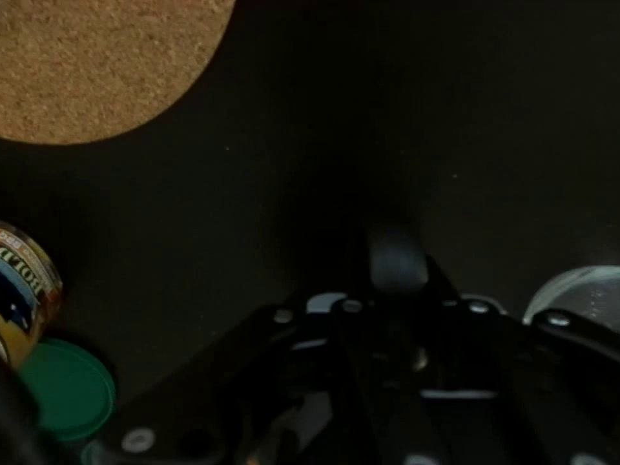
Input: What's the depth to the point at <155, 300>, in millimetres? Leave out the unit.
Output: 274
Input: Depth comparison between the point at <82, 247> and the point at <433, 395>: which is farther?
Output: point at <82, 247>
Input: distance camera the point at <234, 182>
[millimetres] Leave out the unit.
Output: 242
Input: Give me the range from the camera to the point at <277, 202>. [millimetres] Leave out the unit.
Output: 248
